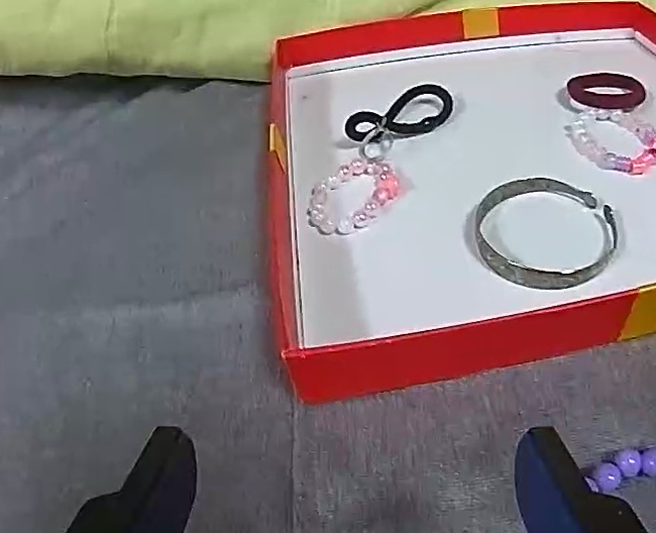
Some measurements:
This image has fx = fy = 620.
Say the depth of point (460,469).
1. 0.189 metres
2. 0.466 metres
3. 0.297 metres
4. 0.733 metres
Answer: 1. 0.189 metres
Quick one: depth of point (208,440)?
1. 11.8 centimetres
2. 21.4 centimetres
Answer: 2. 21.4 centimetres
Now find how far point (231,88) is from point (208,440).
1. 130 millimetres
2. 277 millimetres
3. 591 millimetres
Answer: 2. 277 millimetres
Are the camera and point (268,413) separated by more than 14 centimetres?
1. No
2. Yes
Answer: 2. Yes
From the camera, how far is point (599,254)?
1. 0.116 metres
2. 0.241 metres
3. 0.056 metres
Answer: 2. 0.241 metres
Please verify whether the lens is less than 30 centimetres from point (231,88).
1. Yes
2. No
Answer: 2. No
